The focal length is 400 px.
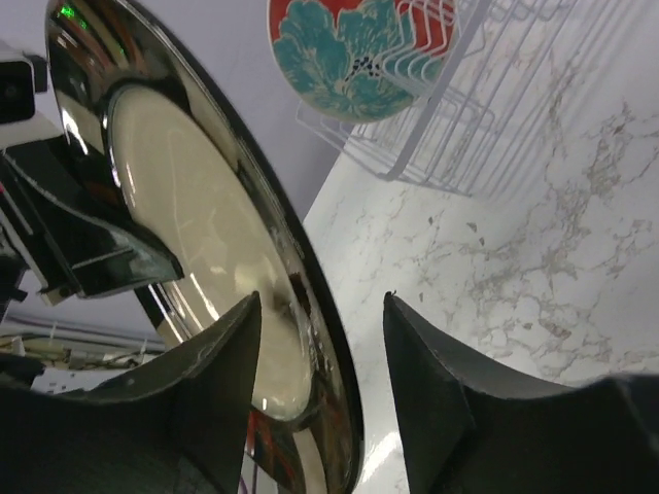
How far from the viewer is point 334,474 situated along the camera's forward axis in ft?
0.466

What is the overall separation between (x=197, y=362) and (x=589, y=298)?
287mm

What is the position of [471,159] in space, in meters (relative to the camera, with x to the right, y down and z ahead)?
(0.148, -0.092, 0.415)

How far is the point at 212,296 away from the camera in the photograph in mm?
215

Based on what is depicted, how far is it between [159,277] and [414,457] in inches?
7.33

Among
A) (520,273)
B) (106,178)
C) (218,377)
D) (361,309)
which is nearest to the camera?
(218,377)

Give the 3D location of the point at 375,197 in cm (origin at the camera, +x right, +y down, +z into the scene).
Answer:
(6.6, -7.0, 55.7)

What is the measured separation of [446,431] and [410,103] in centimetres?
48.4

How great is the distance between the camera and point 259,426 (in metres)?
0.195

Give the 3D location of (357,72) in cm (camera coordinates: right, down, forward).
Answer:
(3.6, -20.7, 47.4)

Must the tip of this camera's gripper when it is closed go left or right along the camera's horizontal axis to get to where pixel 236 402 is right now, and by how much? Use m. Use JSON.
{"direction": "left", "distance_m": 0.022}

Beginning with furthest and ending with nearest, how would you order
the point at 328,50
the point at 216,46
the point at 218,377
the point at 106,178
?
the point at 216,46, the point at 328,50, the point at 106,178, the point at 218,377

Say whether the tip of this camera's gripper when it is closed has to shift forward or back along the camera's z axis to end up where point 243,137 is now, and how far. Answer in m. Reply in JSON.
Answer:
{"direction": "back", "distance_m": 0.055}

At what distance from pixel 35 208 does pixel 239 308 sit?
183 mm

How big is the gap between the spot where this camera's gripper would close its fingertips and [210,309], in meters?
0.098

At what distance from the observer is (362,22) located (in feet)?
1.471

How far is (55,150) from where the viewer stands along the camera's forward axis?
238 millimetres

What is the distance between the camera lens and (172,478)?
6.7 centimetres

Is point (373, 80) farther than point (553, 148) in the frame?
Yes

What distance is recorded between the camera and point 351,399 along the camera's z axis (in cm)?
11.5

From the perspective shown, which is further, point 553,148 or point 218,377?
point 553,148

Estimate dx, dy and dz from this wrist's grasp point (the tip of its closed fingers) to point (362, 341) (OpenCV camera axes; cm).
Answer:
(4.5, 9.4, 34.8)

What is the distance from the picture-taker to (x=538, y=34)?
38.0 centimetres

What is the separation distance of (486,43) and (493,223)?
0.705 feet

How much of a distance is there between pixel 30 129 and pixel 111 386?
0.822ft

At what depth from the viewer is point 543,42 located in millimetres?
372

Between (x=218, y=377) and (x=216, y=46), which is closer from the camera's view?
(x=218, y=377)
